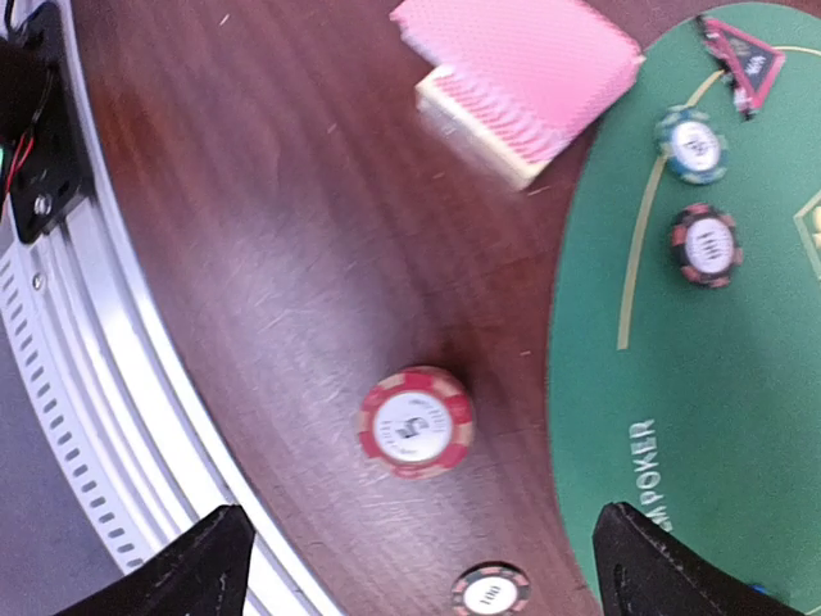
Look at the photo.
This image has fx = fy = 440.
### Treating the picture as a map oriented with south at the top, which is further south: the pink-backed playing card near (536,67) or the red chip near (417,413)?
the pink-backed playing card

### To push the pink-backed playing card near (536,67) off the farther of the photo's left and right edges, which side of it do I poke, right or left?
right

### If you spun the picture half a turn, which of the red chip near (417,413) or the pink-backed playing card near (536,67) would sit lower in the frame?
the pink-backed playing card

